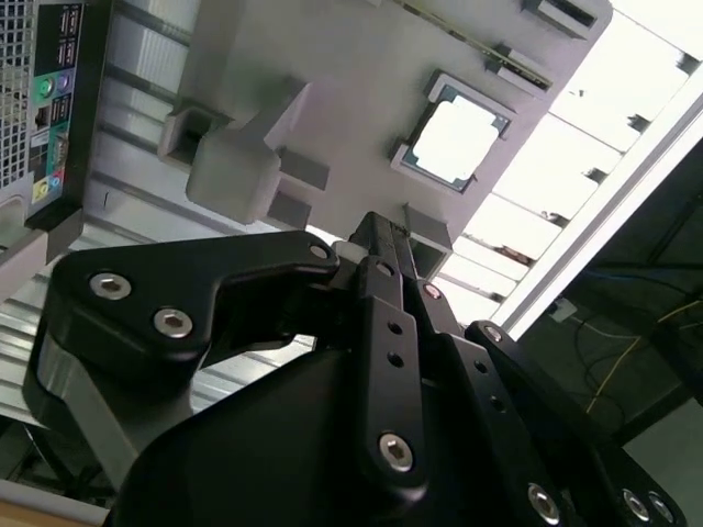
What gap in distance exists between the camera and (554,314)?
1.366 m

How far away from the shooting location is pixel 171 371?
6.7cm

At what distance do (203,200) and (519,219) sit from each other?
24.0 centimetres

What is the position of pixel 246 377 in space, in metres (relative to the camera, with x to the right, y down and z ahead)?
(-0.101, 0.114, 0.425)

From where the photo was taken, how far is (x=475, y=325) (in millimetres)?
118

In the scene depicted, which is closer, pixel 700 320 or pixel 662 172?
pixel 662 172

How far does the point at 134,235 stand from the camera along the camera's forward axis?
13.58 inches

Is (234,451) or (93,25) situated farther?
(93,25)

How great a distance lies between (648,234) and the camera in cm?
119.0

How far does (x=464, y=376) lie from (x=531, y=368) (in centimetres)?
3.0

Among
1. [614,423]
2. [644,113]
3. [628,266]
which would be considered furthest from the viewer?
[614,423]

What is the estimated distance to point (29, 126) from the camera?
0.244 metres

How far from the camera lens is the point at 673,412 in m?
1.567

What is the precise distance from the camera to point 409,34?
256mm

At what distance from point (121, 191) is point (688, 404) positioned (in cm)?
191.3

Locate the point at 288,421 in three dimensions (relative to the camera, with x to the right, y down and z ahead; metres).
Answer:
(-0.010, 0.025, 0.069)

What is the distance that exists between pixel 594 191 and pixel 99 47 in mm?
338

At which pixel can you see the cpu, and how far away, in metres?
[455,137], 0.272 metres
